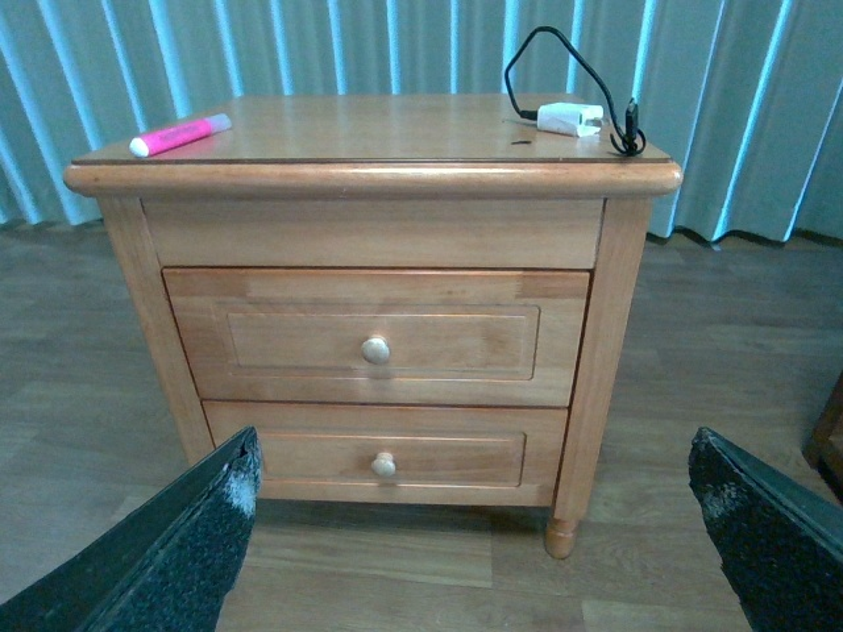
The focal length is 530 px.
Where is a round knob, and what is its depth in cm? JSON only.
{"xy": [376, 349], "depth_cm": 46.4}
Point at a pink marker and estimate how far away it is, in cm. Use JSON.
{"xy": [150, 144], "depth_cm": 41.5}
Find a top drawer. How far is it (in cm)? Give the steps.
Position in the image: (323, 233)
Endpoints: (152, 235), (598, 234)
Size in the image = sqrt((598 - 152)^2 + (235 - 234)^2) = 446 px
Actual size: about 36.7 cm
Depth = focal length * actual size / size in the image = 530 * 36.7 / 446 = 43.6 cm
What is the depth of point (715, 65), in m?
1.266
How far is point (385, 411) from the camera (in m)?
0.523
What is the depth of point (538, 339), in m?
0.468
